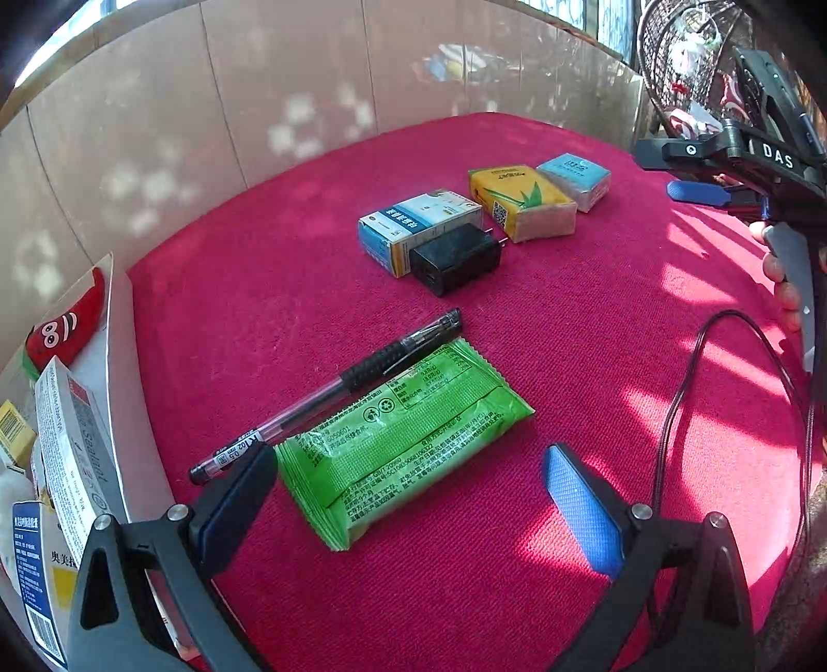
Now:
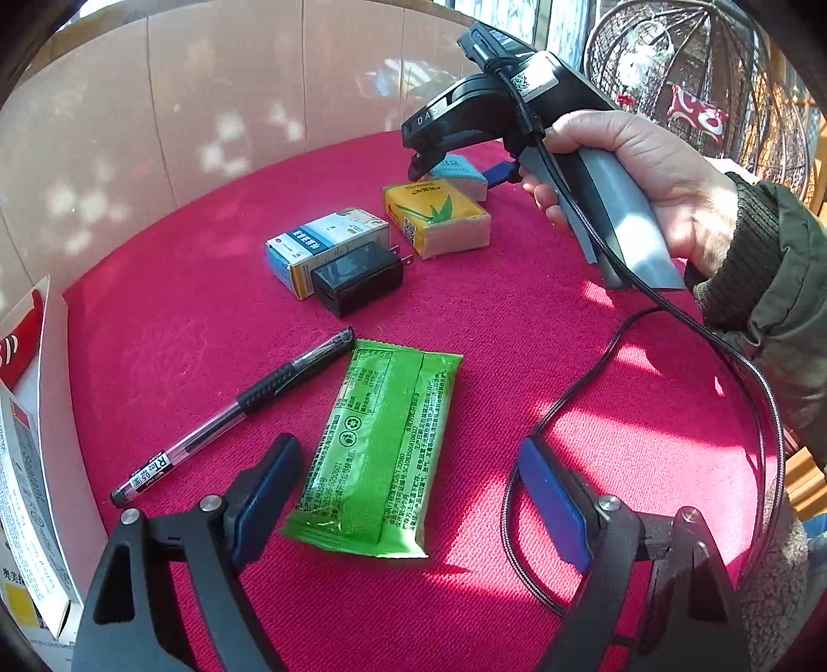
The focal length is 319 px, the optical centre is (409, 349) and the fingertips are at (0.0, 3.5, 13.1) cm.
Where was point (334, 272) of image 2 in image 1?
[434, 251]
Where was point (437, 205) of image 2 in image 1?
[526, 191]
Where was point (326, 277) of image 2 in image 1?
[427, 256]
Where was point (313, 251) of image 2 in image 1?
[412, 230]
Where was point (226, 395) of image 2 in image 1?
[324, 371]
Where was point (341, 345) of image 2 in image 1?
[449, 326]
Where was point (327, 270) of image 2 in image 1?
[427, 249]
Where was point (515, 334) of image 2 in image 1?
[605, 321]
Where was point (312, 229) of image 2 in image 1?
[406, 209]
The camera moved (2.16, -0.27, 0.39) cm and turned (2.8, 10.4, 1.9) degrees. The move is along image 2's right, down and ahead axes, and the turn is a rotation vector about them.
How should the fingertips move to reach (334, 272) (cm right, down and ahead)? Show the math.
Match in image 1: (434, 251)
Lens distortion: too large to triangulate
Depth by eye: about 16.0 cm
Right of the camera: about -3.9 cm
Down from the camera: about -4.0 cm
From the fingertips = (right, down, depth) - fingertips = (-3.9, -4.0, 16.0) - (0.0, 3.5, 13.1) = (-3.9, -7.5, 2.9) cm
Would the fingertips close on that exact spot? no
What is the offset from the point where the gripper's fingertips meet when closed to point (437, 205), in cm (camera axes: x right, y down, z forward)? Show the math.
Match in image 1: (526, 191)
Lens distortion: too large to triangulate
Depth by eye: about 19.6 cm
Right of the camera: about 1.8 cm
Down from the camera: about -9.5 cm
From the fingertips = (right, down, depth) - fingertips = (1.8, -9.5, 19.6) - (0.0, 3.5, 13.1) = (1.8, -13.0, 6.5) cm
Would the fingertips close on that exact spot? no
